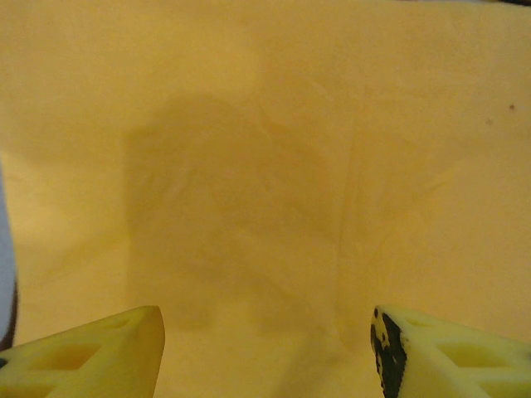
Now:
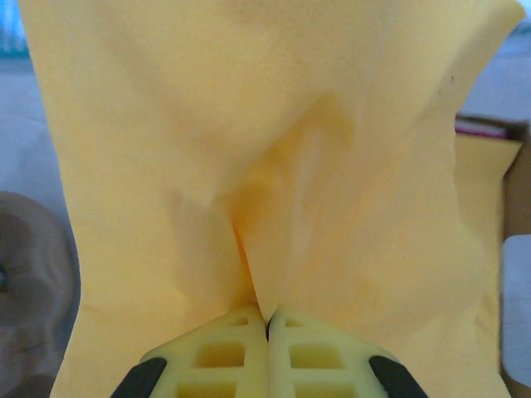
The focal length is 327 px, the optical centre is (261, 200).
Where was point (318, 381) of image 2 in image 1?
on the gripper
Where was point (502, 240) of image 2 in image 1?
out of view
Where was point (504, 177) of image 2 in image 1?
out of view
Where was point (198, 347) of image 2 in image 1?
on the gripper
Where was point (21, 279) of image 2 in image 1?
out of view
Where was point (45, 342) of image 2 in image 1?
out of view
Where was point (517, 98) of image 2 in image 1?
out of view
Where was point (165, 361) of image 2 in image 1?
on the gripper
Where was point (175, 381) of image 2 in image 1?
on the gripper
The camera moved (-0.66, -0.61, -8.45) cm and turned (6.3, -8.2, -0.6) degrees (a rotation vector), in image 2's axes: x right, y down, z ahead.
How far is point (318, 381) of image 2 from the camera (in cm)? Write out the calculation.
Match in image 1: it moves with the camera, so can't triangulate
Estimated depth ~ 5.7 cm
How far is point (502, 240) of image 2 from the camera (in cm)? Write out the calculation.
Match in image 1: out of view, so can't triangulate
Estimated depth ~ 19.4 cm
